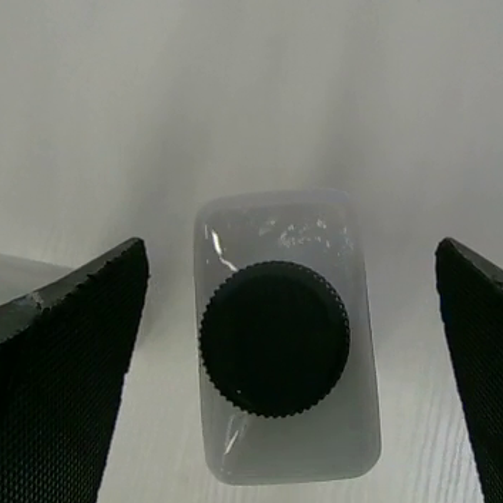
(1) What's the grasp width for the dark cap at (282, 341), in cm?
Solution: approx. 3.4 cm
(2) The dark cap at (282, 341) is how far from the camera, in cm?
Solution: approx. 12.4 cm
